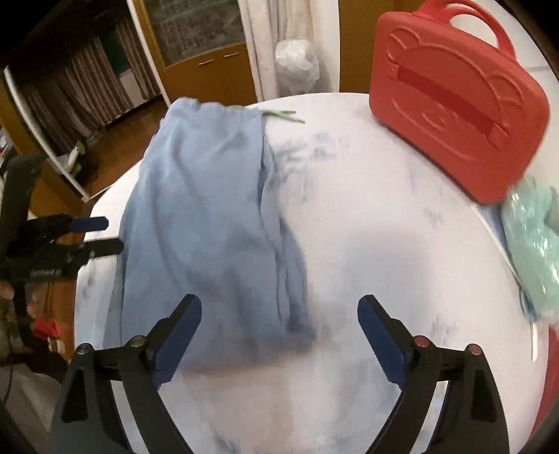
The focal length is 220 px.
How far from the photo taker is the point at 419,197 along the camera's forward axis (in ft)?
0.855

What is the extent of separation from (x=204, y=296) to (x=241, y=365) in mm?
85

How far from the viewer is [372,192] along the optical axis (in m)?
0.275

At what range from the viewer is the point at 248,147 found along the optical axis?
0.314 m

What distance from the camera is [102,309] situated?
0.757 ft

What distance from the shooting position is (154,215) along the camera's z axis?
0.264 metres

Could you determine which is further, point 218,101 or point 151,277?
point 218,101

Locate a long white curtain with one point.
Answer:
(262,44)

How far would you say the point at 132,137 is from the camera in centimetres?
218.5

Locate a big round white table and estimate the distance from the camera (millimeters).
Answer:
(367, 226), 250 millimeters

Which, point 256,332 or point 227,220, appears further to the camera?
point 227,220

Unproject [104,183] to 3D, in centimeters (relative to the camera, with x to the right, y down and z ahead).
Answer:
(-194.3, -60.0, 176.5)

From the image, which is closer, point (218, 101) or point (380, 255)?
point (380, 255)

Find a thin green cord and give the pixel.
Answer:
[282, 115]

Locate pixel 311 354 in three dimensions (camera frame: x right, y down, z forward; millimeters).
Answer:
(34, 118, 188)

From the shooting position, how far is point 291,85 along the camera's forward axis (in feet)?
3.514

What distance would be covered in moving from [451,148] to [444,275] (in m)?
0.186

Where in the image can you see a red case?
(455, 97)

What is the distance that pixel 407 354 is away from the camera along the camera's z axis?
63mm

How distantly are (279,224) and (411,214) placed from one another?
7.13 inches

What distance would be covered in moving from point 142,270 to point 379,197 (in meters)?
0.332
